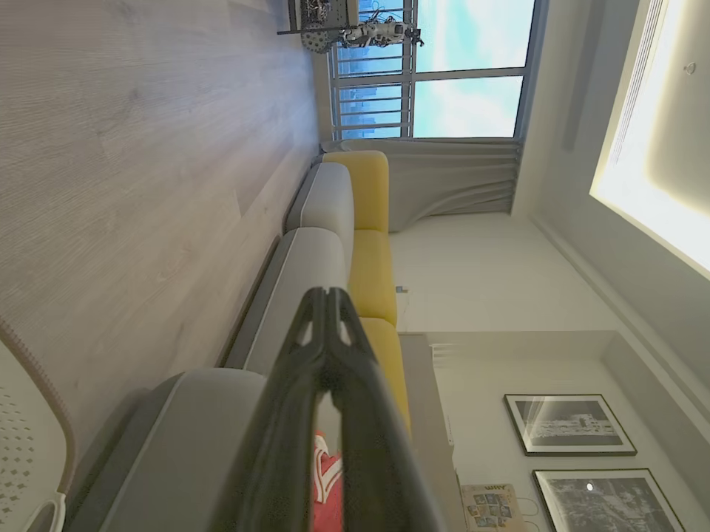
What's the depth to point <225, 392>?
A: 1.47 m
B: 0.68 m
B: 0.68 m
Seen from the camera, which is farther off, point <464, 83> or point <549, 332>?
A: point <464, 83>
B: point <549, 332>
A: point <464, 83>
What's the range from the camera to point <485, 37>?
A: 2.23 m
B: 3.54 m
B: 3.54 m
How far into the scene is point <552, 372>, counting from the camera?
A: 2.65 m
B: 8.20 m
C: 4.66 m
D: 14.43 m
A: 2.65 m
